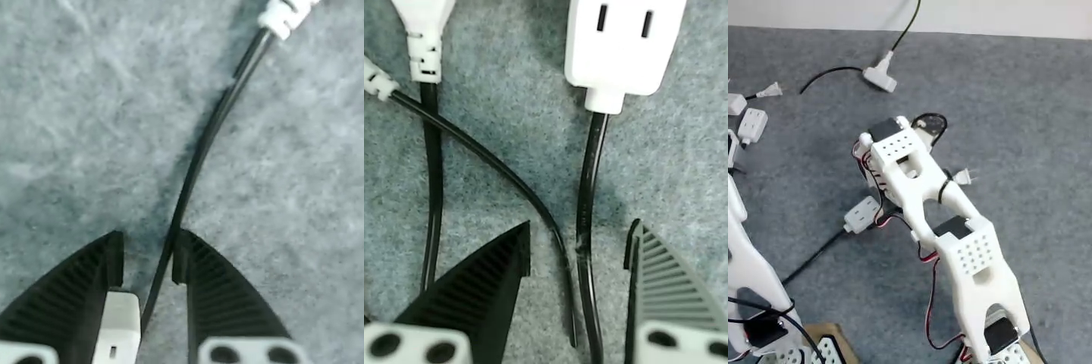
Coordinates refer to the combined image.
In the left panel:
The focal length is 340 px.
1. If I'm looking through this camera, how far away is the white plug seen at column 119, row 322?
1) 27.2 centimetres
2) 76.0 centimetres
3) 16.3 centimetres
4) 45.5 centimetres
3
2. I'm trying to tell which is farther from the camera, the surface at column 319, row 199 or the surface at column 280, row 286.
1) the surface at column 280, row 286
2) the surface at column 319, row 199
1
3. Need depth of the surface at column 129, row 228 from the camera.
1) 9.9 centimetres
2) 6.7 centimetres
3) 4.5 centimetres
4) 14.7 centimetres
4
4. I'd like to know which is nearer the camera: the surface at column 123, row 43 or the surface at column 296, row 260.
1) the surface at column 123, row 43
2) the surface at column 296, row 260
1
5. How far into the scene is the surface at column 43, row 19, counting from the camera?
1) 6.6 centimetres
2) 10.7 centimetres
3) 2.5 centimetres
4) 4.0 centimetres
2
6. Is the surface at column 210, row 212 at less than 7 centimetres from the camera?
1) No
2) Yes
1
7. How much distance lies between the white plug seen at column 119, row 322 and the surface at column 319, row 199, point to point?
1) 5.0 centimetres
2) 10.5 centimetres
2
